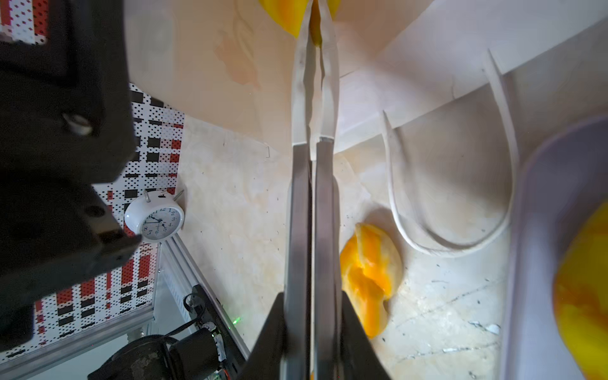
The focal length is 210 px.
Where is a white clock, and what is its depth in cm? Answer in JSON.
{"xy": [153, 214], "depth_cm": 38.7}
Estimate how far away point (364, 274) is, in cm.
15.9
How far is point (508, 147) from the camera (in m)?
0.123
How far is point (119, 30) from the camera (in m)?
0.066
